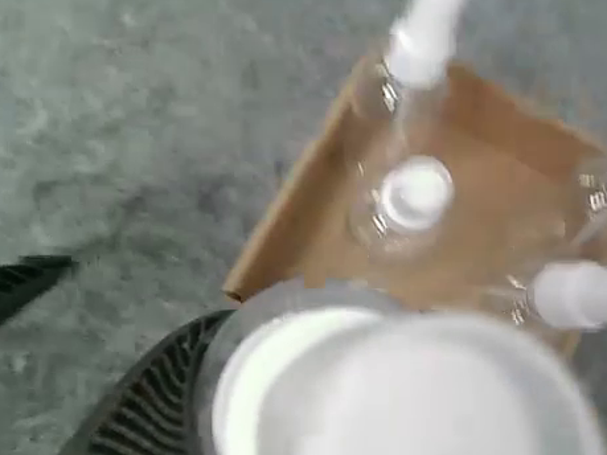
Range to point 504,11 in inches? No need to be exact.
15
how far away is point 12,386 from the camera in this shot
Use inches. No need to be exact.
12
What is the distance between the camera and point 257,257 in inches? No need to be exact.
11
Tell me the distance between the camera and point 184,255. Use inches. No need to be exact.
13
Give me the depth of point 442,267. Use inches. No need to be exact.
13
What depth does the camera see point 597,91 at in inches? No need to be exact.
14
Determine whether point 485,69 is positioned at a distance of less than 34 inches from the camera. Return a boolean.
True
